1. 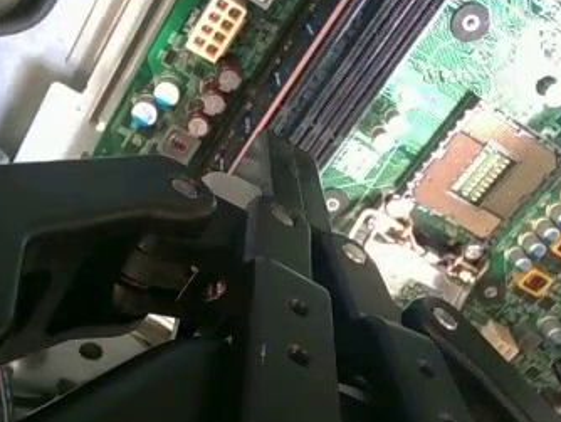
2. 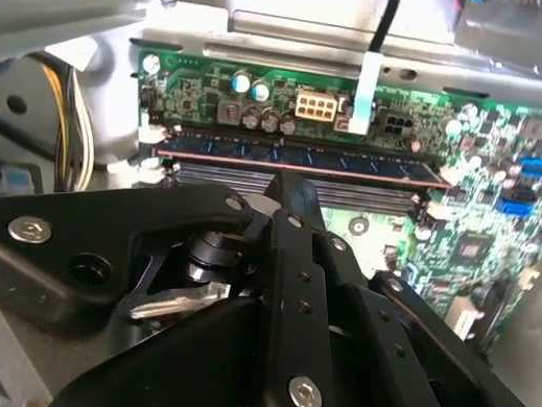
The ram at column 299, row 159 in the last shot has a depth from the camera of 18.8 cm.
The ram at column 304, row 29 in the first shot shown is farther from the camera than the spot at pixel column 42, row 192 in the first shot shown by 9.3 cm.
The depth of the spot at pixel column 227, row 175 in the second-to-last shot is 13.5 cm.
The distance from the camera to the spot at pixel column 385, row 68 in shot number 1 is 20.6 cm.
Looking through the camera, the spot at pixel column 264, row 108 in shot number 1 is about 18.3 cm away.
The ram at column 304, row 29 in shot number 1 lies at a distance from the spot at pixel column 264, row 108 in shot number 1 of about 2.5 cm.
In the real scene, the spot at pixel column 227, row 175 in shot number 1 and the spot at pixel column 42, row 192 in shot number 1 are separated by 5.1 cm, point to point.
